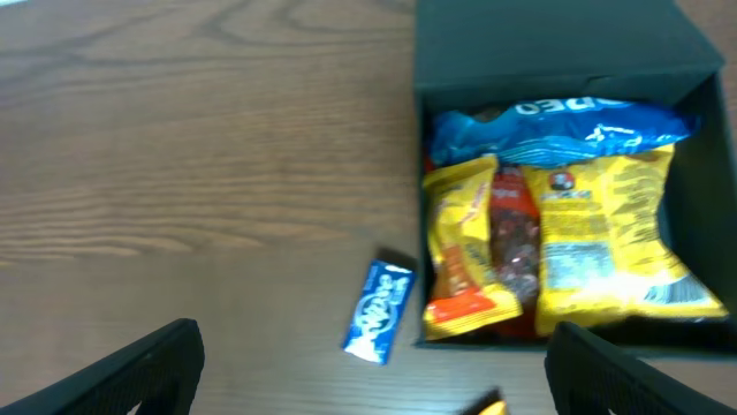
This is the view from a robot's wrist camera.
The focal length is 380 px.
The small blue packet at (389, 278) sits, compared with the container at (508, 51), to the left in the photo.
The way the small blue packet must go, vertically in the frame, to land at the container at (508, 51) is up.
